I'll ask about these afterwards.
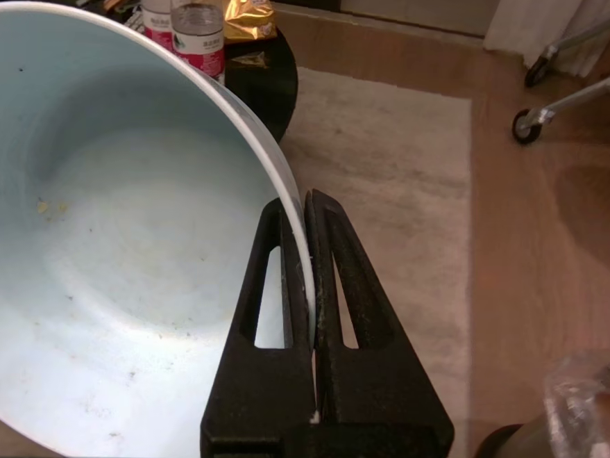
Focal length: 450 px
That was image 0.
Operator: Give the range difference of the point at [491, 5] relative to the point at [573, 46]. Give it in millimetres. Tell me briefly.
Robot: The point at [491, 5] sits 297 mm further back.
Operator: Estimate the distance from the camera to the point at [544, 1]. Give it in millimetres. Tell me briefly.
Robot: I'd estimate 1607 mm.
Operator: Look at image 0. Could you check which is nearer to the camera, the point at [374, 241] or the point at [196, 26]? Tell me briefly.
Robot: The point at [196, 26] is closer to the camera.
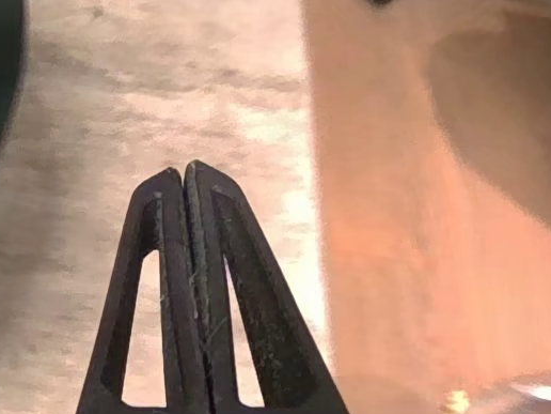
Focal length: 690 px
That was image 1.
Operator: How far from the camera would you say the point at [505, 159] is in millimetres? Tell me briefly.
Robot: Estimated at 1267 mm.
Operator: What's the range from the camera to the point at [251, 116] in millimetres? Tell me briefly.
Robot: Roughly 1158 mm.
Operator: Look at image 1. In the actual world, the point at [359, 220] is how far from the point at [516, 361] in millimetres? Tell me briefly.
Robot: Looks like 286 mm.
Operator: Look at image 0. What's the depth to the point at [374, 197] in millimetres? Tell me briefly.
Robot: It's 1169 mm away.
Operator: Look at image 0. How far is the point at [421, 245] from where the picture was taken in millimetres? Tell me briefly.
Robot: About 1074 mm from the camera.
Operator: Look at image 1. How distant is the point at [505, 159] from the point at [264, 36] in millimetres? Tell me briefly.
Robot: Around 460 mm.
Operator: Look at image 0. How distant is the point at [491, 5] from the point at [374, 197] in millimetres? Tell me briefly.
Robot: That's roughly 1176 mm.
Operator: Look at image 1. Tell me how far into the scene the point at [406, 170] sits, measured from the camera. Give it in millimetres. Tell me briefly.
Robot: It's roughly 1189 mm from the lens.
